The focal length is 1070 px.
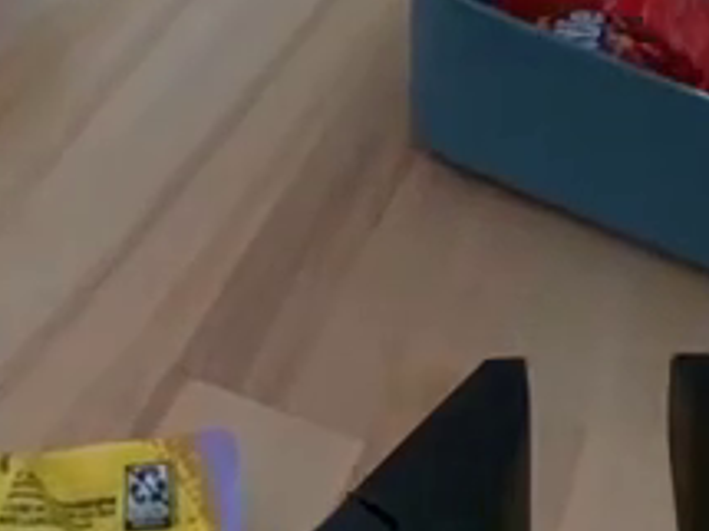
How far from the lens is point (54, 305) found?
24.9 centimetres

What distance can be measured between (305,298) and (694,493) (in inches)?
6.72

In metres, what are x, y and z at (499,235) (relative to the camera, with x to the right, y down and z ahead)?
(0.039, -0.008, 0.281)

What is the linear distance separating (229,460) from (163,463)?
1.3 centimetres

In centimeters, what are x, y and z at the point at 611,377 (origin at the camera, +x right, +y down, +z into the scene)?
(6.2, 2.7, 25.3)

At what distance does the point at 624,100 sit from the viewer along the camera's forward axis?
24.7cm

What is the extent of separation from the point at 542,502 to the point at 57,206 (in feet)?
0.45

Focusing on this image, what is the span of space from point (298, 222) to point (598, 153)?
7.8 cm

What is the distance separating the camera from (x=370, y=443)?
0.765 feet

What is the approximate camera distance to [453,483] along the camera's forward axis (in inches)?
3.03

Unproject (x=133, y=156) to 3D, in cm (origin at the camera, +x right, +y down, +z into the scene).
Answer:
(-5.6, -2.8, 28.4)

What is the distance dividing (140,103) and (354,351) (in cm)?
9.9

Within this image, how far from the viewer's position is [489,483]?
7.7 cm

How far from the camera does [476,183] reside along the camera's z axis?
293mm

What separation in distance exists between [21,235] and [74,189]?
0.062ft

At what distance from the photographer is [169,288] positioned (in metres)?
0.26

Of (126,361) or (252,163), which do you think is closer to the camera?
(126,361)

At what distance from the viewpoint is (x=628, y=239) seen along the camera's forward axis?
0.28m

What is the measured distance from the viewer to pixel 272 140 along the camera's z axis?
0.29 m
